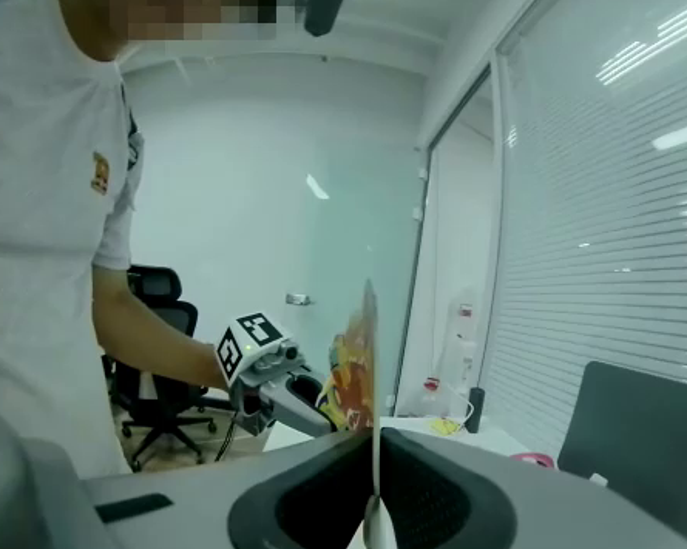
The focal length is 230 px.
(1) Tell me how far into the scene the spot at (514, 273) sits, measured from the camera.
A: 0.585 m
B: 1.046 m
Solution: A
(2) Depth estimate for the spot at (571, 349), please.
A: 0.486 m
B: 0.243 m
C: 0.343 m
Solution: C
(3) Has the spot at (417, 255) got more than 2.7 m of space between it and the camera?
A: Yes
B: No
Solution: B
(4) The spot at (570, 282) is less than 0.7 m from camera, true?
A: Yes
B: No
Solution: A
(5) In this picture, how far from the camera is the spot at (425, 250)?
A: 1.748 m
B: 2.616 m
Solution: A
(6) distance from camera to the spot at (275, 369)?
A: 0.420 m
B: 0.280 m
C: 0.186 m
Solution: B
(7) What's the depth to the spot at (394, 108)?
A: 1.801 m
B: 1.107 m
C: 0.680 m
D: 0.418 m
Solution: A
(8) how far apart the spot at (425, 250) and the spot at (571, 349)
A: 2.905 m
B: 1.453 m
Solution: B
